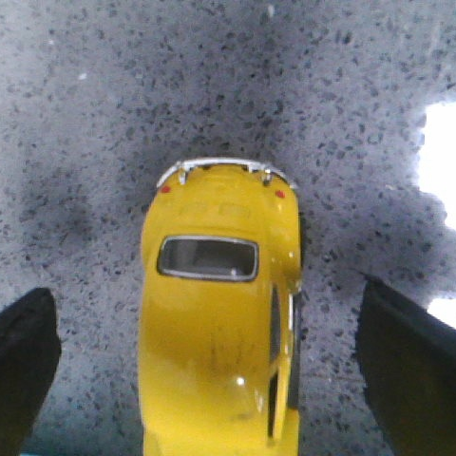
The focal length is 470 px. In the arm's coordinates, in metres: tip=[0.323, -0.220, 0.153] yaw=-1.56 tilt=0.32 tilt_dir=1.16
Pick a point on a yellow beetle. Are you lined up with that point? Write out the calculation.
Yellow beetle: at (218, 341)
Going straight down, the gripper lands at: (202, 342)
Gap right in the image ≈ 0.006 m
Gap up in the image ≈ 0.004 m
Image right, in the arm's axes = (cos(yaw), sin(yaw)) = (cos(-1.56), sin(-1.56)) = (0.011, -1.000)
Image up, in the arm's axes = (-sin(yaw), cos(yaw)) = (1.000, 0.011)
Move = gap right × image right + gap up × image up = 0.006 × (0.011, -1.000) + 0.004 × (1.000, 0.011) = (0.004, -0.006) m
Target = tip + move = (0.323, -0.220) + (0.004, -0.006) = (0.327, -0.226) m
Length of the move = √(0.004² + (-0.006)²) = 0.007 m
Lined up (within 0.02 m)? 0.007 < 0.02, so yes
